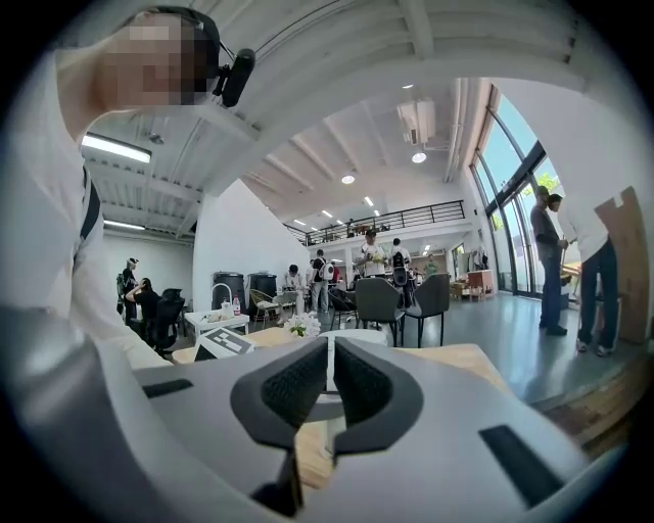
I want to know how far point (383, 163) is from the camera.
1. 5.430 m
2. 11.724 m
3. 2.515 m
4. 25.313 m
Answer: 1.
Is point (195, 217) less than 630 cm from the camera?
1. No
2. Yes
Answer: 2.
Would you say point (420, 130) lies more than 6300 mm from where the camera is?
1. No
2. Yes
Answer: 1.
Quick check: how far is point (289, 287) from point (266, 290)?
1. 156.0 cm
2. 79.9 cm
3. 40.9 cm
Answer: 2.
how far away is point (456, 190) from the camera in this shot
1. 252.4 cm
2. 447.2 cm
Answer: 2.
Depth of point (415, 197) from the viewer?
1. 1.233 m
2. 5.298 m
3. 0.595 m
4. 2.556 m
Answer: 2.
